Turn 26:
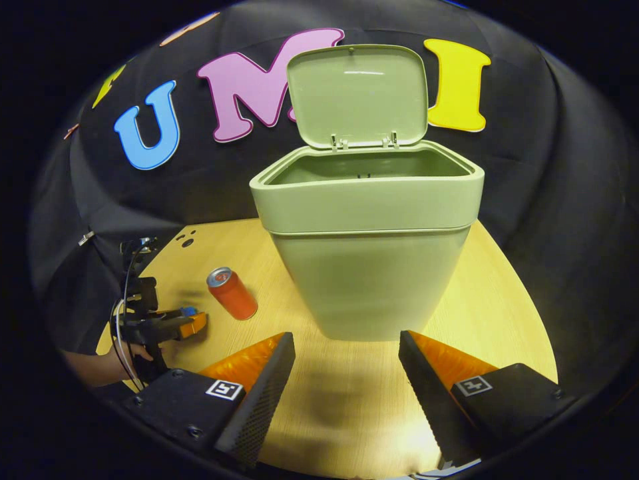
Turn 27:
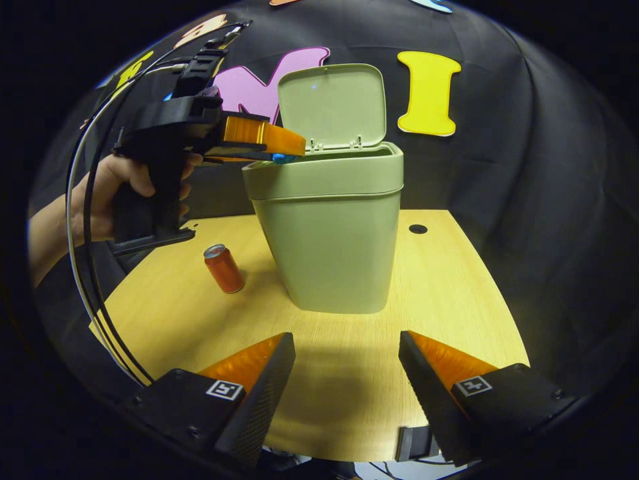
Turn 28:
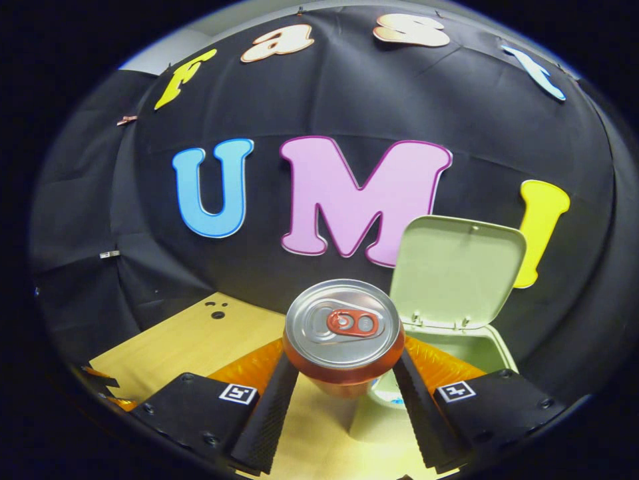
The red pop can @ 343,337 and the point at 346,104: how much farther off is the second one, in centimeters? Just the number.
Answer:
26.5
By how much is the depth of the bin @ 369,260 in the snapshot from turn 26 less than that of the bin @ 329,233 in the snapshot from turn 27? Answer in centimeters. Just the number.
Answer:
8.5
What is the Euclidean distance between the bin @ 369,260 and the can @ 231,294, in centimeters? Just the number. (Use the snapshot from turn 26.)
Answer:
27.3
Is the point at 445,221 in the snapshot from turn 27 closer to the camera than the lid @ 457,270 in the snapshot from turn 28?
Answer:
Nope.
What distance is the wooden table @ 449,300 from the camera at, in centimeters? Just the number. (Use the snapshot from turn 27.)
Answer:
34.1
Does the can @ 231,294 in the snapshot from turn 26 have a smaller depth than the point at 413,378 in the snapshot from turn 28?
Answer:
Nope.
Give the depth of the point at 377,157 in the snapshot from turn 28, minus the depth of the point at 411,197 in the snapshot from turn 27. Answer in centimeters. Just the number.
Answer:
-24.8
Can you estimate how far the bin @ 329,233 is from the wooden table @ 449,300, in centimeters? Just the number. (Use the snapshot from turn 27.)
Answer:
28.4
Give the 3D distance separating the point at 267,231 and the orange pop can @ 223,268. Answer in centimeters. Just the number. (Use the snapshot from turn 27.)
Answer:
20.1
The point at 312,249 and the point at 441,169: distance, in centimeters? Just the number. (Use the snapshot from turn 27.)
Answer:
48.5
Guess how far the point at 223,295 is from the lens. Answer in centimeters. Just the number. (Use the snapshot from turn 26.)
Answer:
33.8
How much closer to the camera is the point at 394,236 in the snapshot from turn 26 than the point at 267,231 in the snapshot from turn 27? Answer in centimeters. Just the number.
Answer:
13.6
